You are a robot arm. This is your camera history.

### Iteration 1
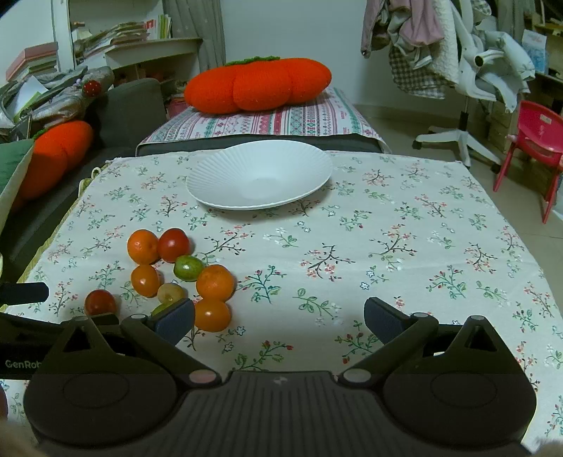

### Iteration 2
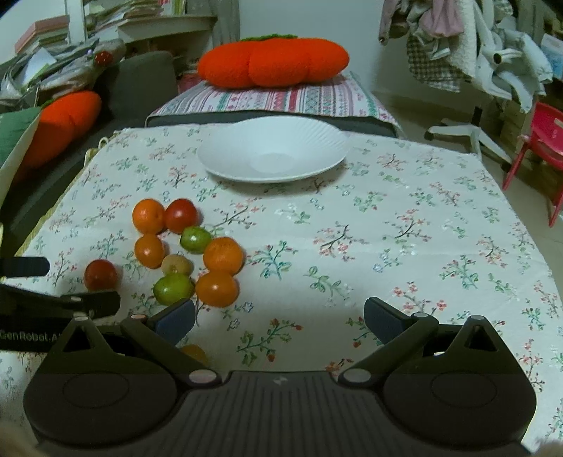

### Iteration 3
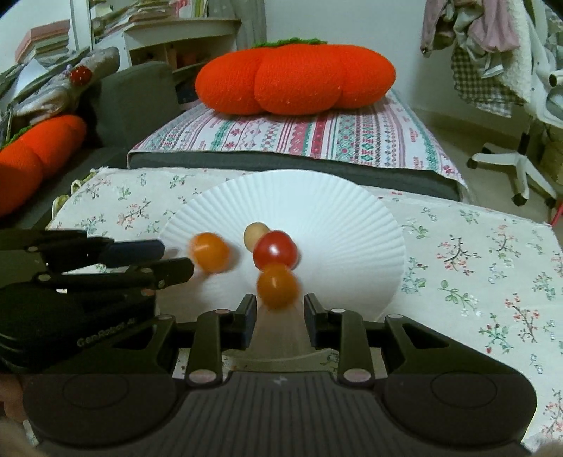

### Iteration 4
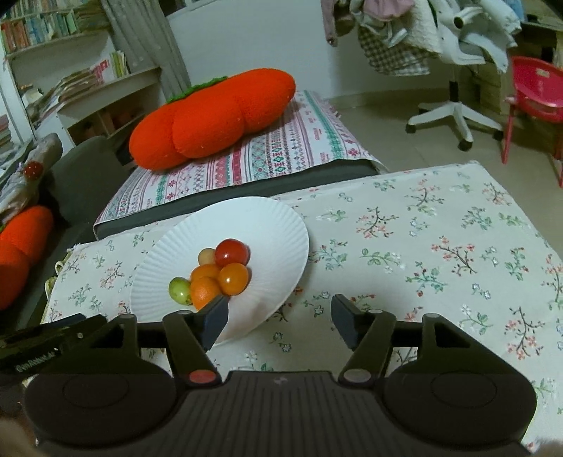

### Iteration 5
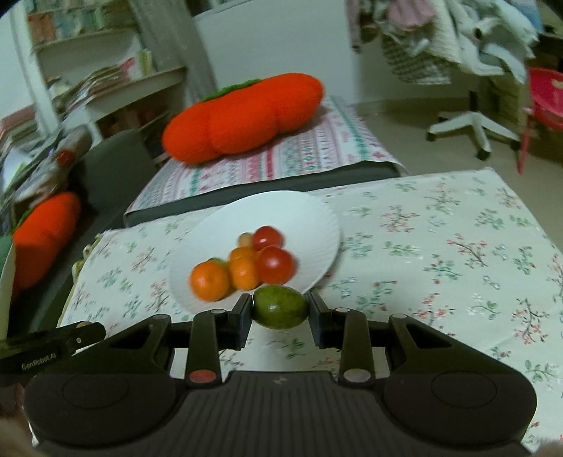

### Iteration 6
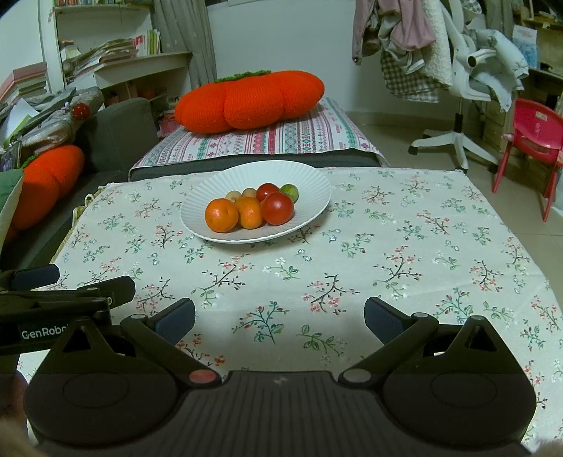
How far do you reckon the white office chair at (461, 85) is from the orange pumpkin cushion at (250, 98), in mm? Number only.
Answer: 966
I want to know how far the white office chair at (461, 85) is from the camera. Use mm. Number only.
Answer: 774
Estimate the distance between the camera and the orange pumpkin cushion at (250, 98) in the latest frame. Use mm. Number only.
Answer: 463
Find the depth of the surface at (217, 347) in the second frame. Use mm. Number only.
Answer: 186
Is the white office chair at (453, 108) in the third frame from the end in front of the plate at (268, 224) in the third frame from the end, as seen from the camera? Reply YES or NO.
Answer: NO
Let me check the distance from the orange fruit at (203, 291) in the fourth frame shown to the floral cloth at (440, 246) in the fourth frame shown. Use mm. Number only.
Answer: 254
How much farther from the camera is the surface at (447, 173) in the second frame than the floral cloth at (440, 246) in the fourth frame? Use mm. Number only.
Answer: 123
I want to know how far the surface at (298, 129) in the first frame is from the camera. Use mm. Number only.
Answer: 497
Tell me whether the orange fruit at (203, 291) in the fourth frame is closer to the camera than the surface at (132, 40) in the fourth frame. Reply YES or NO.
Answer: YES
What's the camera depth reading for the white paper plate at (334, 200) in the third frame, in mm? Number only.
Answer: 261
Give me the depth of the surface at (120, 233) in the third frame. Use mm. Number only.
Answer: 292
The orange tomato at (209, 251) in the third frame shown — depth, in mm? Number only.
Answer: 210
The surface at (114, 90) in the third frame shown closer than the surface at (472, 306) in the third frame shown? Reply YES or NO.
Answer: NO
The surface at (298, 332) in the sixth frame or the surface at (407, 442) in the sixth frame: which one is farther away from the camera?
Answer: surface at (298, 332) in the sixth frame
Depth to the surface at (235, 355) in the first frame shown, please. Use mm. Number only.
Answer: 200
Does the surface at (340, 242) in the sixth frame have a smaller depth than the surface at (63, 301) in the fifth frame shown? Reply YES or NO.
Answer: YES
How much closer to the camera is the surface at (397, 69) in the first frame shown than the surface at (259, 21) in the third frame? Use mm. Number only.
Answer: 294
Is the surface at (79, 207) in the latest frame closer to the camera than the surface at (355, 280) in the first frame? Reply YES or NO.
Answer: NO
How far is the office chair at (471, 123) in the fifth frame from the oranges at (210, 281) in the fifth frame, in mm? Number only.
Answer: 1416
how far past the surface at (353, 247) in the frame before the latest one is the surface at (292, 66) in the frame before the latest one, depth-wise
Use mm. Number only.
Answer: 1221
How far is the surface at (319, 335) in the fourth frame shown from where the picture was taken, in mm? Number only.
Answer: 222
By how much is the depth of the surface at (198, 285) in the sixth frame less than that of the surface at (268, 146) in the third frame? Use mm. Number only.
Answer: 53
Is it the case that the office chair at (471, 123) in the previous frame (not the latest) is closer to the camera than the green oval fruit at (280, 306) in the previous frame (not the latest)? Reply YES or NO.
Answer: NO
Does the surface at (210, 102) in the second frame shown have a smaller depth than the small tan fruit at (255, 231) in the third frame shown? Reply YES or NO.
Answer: NO
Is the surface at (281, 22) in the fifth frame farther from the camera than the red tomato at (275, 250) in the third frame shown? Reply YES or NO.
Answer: YES
